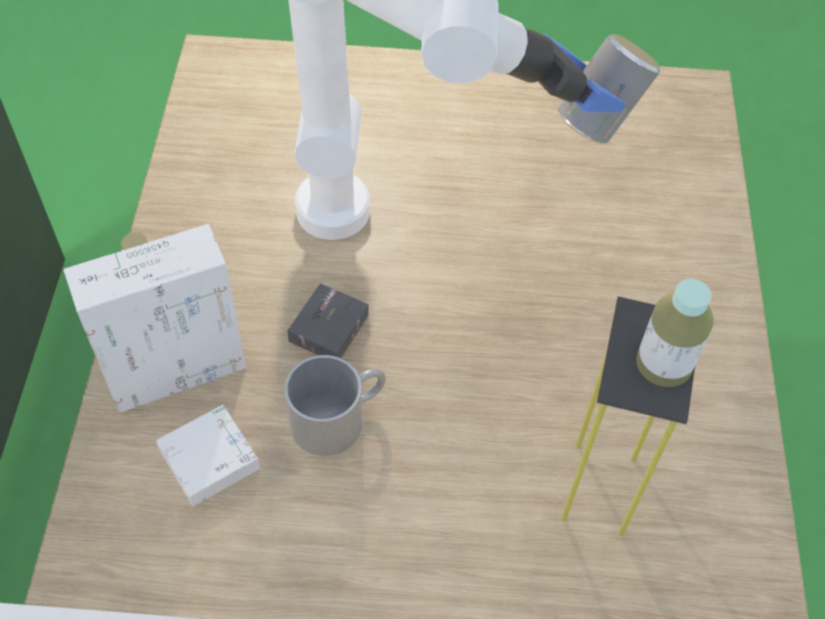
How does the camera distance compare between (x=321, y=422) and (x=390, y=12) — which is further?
(x=321, y=422)

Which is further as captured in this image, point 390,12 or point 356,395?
point 356,395

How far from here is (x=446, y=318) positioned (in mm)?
1372

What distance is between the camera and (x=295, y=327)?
1.326 metres

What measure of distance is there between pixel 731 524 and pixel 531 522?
231 mm

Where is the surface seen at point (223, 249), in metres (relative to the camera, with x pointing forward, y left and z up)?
(1.427, 0.254, 0.080)

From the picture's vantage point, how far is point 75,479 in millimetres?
1231

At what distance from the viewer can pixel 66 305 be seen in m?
2.138

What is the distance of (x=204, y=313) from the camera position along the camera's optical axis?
47.16 inches

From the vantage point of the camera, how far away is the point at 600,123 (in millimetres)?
1240

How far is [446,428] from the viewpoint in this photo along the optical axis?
4.203ft

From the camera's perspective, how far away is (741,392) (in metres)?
1.320

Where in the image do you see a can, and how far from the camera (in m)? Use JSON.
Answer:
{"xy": [619, 79], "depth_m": 1.213}

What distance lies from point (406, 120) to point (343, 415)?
0.555 m

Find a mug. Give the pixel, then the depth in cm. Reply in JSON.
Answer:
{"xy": [326, 399], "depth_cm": 129.5}

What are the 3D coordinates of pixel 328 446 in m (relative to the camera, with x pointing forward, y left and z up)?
(1.237, 0.098, -0.160)

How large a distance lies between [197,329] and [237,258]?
0.223 metres

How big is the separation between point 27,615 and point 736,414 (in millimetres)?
836
